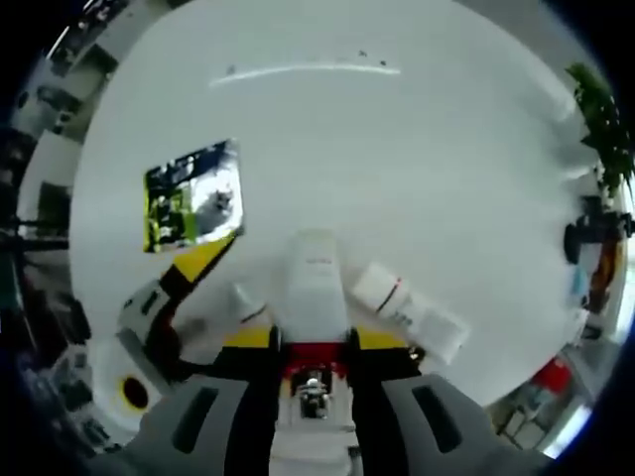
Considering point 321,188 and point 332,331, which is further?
point 321,188

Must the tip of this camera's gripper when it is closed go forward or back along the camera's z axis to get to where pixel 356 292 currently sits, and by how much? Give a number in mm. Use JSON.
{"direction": "forward", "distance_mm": 81}

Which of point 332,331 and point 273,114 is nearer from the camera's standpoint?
point 332,331

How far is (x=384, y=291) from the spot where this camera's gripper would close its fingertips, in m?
0.101

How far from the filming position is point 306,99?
0.708 feet

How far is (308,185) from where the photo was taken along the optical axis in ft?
0.698

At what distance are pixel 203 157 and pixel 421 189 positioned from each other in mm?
256

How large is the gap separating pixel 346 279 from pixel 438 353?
0.532 ft

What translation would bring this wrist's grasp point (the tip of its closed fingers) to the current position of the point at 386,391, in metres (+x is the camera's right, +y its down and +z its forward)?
(0.013, -0.003, -0.074)

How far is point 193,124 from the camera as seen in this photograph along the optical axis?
21.9 centimetres

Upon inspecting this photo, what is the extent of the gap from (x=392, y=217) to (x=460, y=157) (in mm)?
135

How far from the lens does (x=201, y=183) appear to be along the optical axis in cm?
21.5

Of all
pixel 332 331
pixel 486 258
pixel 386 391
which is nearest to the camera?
pixel 386 391

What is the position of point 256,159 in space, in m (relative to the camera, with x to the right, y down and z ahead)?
(-0.065, -0.086, 0.215)

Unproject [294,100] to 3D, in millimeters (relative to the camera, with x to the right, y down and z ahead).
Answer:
(-26, -165, 216)

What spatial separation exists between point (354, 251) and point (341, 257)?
1.4 cm

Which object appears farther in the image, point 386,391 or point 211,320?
point 211,320

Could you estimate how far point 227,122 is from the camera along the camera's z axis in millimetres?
217

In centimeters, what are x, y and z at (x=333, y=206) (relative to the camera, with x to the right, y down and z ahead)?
(1.8, -3.1, 21.2)

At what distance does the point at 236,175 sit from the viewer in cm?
21.5

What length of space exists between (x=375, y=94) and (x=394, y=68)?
0.073 meters

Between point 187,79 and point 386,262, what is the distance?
0.402 meters

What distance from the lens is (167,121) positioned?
221 millimetres

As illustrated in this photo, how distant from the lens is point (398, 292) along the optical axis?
0.681 ft

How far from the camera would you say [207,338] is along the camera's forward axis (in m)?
0.212

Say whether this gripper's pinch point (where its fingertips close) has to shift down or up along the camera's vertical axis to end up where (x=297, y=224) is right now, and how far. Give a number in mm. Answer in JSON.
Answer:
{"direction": "up", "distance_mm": 68}

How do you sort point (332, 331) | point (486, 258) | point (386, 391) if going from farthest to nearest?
point (486, 258)
point (332, 331)
point (386, 391)
